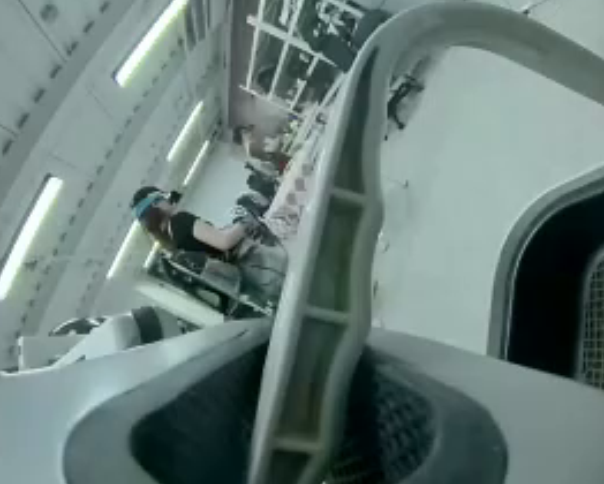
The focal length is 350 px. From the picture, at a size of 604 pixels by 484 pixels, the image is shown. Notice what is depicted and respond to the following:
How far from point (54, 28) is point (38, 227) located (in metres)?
1.598

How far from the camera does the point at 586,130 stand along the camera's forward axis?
1.023m

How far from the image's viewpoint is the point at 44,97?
216.9 centimetres

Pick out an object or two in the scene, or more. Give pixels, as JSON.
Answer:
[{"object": "pale grey plastic bail handle", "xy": [333, 243]}]

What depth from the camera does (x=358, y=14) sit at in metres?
2.844

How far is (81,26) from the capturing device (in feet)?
7.028

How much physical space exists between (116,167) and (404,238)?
359.0cm

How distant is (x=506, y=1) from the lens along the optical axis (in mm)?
1786

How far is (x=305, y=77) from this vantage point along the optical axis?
14.731 feet

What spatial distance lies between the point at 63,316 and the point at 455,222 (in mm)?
4843

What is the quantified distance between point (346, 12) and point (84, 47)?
247.0 cm

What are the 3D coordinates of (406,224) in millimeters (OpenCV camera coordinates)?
(683, -98, 2237)

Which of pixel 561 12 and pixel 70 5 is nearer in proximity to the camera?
pixel 561 12

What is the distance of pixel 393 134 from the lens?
3121 millimetres

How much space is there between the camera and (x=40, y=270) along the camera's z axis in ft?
11.836

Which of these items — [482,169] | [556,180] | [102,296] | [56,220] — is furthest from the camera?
[102,296]

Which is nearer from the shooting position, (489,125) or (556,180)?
(556,180)

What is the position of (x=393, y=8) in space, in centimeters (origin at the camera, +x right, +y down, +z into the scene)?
(85.9, -209.9, 264.4)
